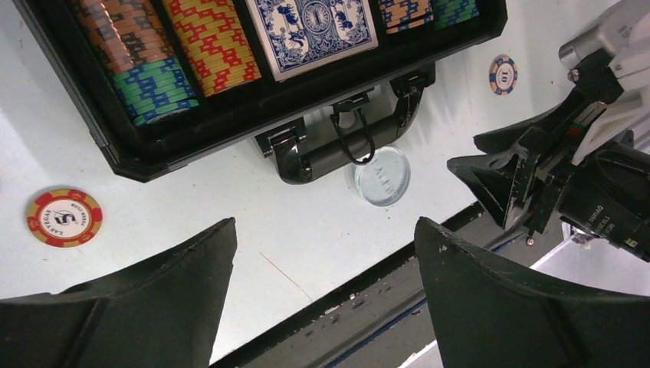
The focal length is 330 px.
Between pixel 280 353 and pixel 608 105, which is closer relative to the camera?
pixel 608 105

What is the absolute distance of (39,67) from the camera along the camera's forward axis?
198 millimetres

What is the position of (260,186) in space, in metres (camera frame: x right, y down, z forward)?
(-0.055, 0.002, 0.269)

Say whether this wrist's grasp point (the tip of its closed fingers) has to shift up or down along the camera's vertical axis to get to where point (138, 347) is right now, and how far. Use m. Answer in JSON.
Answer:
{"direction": "down", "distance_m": 0.017}

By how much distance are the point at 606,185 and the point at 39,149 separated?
1.146ft

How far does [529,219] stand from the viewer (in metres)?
0.251

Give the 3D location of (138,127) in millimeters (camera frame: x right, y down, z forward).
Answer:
(-113, -34, 196)

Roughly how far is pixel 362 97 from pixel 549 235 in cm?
37.0

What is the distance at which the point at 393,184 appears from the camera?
12.59 inches

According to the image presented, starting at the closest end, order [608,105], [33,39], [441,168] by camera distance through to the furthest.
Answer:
[608,105] < [33,39] < [441,168]

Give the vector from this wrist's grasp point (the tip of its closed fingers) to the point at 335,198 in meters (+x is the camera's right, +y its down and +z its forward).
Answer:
(0.009, -0.007, 0.152)

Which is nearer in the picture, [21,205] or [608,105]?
[608,105]

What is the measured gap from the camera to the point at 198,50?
19.4 cm

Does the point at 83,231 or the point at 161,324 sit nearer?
the point at 161,324

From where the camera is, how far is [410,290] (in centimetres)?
36.0

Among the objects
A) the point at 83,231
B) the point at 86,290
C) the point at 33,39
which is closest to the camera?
the point at 86,290

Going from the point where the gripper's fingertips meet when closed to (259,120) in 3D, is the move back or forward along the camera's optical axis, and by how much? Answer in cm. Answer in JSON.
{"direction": "forward", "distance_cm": 6.7}

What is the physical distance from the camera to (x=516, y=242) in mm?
418

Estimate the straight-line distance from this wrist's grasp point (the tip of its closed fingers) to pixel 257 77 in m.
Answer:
0.118

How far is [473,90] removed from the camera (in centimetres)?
34.5

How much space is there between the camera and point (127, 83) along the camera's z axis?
182mm

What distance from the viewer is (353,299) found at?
1.088 feet

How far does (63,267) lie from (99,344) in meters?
0.215

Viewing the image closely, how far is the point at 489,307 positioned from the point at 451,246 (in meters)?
0.027

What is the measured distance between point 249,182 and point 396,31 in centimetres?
16.6

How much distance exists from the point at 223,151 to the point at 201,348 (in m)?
0.169

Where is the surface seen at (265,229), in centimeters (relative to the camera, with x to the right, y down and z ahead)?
(-5.2, 3.8, 27.9)
